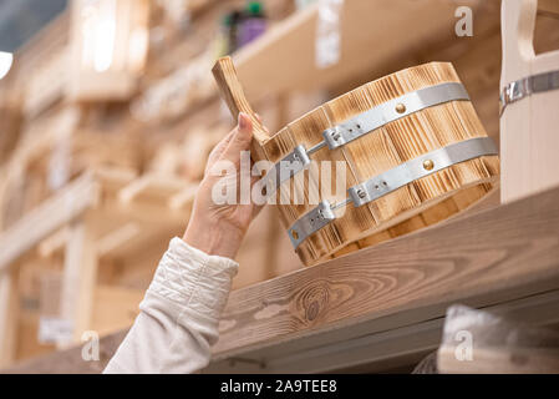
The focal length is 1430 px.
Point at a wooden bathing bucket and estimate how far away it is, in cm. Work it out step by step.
Location: (381, 157)
Edges: (269, 172), (493, 145)
Size in pixels = sqrt((493 - 269)**2 + (172 - 145)**2) = 226 px
Actual size ~ 26.6 cm
Depth = focal length * actual size / size in pixels = 1430 * 26.6 / 226 = 168.3 cm
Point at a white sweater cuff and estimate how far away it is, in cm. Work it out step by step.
Location: (193, 279)
Edges: (158, 266), (228, 293)
Size in pixels = sqrt((228 - 158)**2 + (293 - 266)**2) = 75 px
Actual size ~ 9.2 cm
Depth = focal length * actual size / size in pixels = 1430 * 9.2 / 75 = 175.4 cm
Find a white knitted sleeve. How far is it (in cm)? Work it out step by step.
Location: (177, 314)
Edges: (142, 372), (212, 256)
Size in pixels = sqrt((212 - 142)**2 + (372 - 256)**2) = 135 px
Actual size ~ 16.6 cm
Depth = focal length * actual size / size in pixels = 1430 * 16.6 / 135 = 175.8 cm
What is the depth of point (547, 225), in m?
1.456
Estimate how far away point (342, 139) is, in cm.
167.9
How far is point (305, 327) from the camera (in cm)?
177.2
